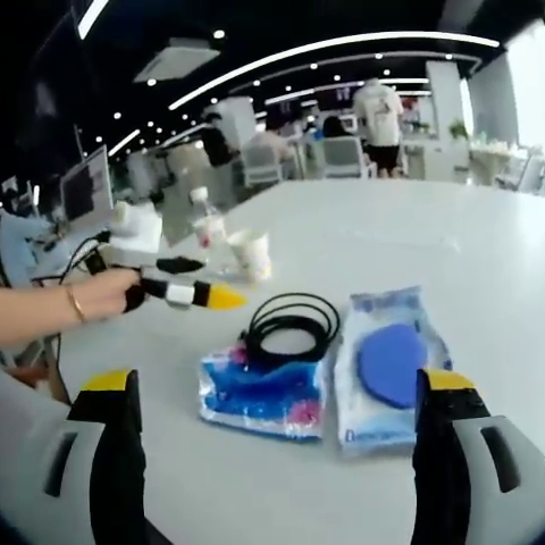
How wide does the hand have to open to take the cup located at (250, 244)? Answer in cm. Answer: 5.6 centimeters or so.
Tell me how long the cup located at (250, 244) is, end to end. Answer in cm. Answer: Around 9.7 centimeters, longest side.
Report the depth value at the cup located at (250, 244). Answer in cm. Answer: It's about 39.1 centimeters away.
